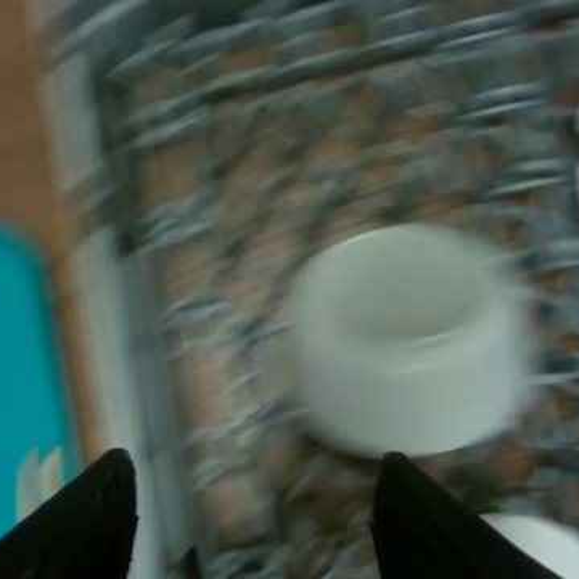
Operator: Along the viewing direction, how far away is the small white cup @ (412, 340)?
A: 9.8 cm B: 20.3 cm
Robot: B: 20.3 cm
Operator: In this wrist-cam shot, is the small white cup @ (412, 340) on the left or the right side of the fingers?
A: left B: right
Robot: B: right
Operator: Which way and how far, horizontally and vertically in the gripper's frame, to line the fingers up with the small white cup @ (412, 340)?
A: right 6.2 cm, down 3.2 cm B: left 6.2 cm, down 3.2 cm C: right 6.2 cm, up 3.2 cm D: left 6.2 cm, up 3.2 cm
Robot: A: right 6.2 cm, down 3.2 cm
